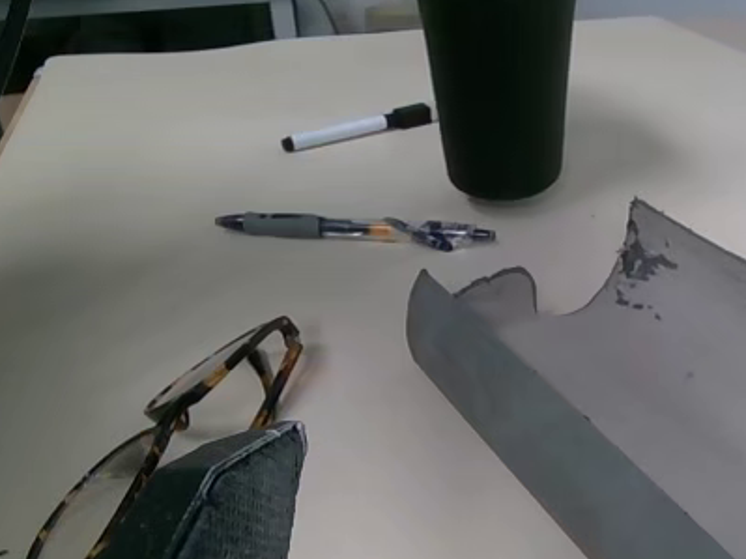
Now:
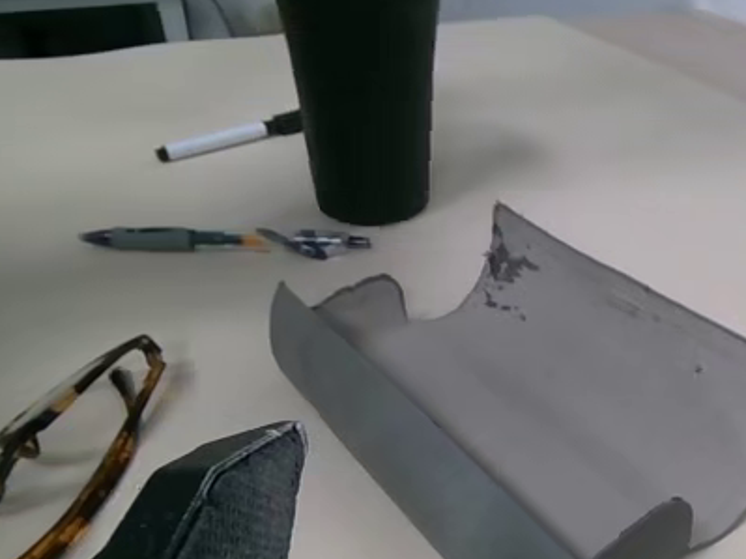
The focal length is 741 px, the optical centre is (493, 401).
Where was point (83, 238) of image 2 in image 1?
[217, 222]
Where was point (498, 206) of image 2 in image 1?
[635, 202]
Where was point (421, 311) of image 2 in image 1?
[551, 306]
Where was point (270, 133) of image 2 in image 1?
[390, 126]
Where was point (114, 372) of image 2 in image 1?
[254, 353]
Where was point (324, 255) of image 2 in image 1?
[450, 246]
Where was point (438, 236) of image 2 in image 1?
[562, 232]
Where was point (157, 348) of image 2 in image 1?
[296, 330]
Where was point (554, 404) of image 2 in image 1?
[693, 406]
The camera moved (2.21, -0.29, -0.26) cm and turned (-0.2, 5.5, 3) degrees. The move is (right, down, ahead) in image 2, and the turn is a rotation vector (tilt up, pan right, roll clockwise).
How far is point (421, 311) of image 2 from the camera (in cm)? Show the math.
Same point in image 1: (551, 306)
Lens distortion: small
Corrected for the turn = (551, 306) rotated by (0.2, -5.5, -3) degrees = (475, 303)
Parallax in x = 475 - 421 = 54 px
Pixels from centre = 475 - 493 = -18 px
Depth = (focal length * move right - pixels from centre * move ahead) / parallax = (741 * 2.21 - (-18) * (-0.26)) / 54 = (1637.61 - 4.68) / 54 = 1632.93 / 54 = 30.2 cm
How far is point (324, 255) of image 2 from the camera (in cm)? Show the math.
Same point in image 1: (450, 246)
Lens distortion: small
Corrected for the turn = (450, 246) rotated by (0.2, -5.5, -3) degrees = (370, 246)
Parallax in x = 370 - 324 = 46 px
Pixels from centre = 370 - 493 = -123 px
Depth = (focal length * move right - pixels from centre * move ahead) / parallax = (741 * 2.21 - (-123) * (-0.26)) / 46 = (1637.61 - 31.98) / 46 = 1605.63 / 46 = 34.9 cm
